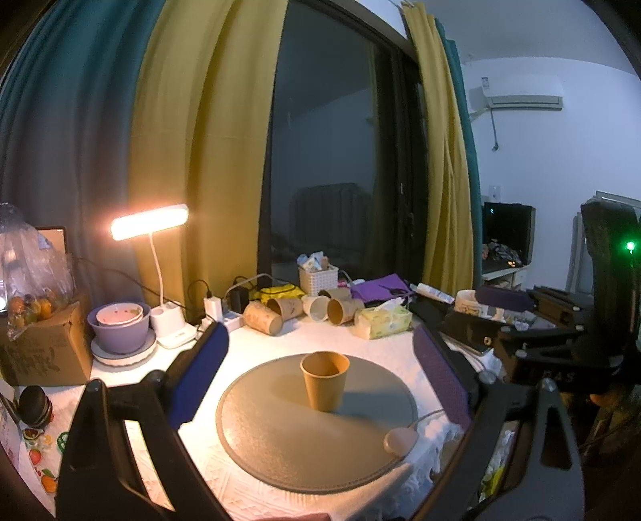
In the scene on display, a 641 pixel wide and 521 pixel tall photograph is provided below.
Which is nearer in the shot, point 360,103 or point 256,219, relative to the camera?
point 256,219

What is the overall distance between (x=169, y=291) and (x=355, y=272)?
890 millimetres

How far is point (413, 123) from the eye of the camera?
1.17 metres

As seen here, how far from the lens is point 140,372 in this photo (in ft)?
1.13

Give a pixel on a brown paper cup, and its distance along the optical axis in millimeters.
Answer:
[324, 380], 300 millimeters

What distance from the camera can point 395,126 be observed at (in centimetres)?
115.9

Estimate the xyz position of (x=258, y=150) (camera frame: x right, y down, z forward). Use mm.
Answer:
(-159, -283, 582)

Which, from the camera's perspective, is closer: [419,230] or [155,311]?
[155,311]

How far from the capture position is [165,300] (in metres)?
0.52

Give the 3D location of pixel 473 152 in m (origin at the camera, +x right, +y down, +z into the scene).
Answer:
(0.860, -0.595, 1.079)

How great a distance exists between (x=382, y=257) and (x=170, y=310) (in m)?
1.13

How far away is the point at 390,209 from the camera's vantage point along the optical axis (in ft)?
4.28

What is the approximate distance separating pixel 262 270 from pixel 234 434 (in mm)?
537

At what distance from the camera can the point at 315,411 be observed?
1.051 ft

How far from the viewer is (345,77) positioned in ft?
3.15

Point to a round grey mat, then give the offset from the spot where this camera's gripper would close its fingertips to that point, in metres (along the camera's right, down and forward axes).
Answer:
[280,441], offset (-0.052, 0.209, 0.129)

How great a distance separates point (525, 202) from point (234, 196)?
218.2 cm

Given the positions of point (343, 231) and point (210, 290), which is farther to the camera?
point (343, 231)

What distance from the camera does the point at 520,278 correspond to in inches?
52.23
